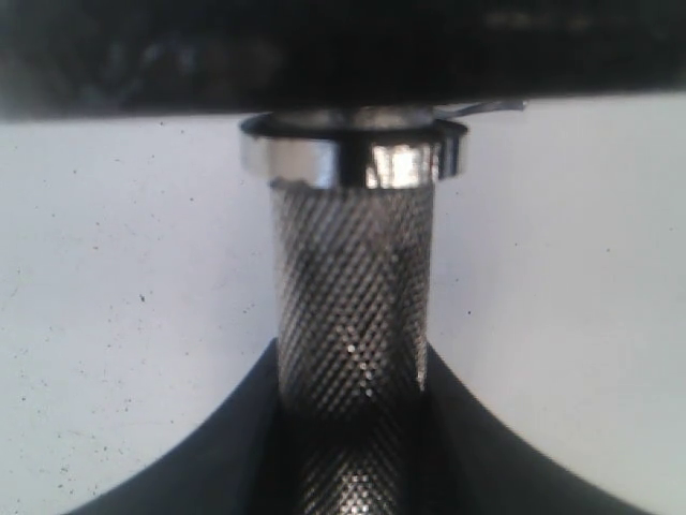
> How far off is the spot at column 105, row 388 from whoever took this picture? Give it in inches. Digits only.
6.7
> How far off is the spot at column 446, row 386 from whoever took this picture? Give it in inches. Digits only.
3.6
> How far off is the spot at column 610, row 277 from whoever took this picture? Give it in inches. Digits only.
7.3
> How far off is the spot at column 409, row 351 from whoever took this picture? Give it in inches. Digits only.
3.4
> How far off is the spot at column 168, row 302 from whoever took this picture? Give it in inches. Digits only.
6.9
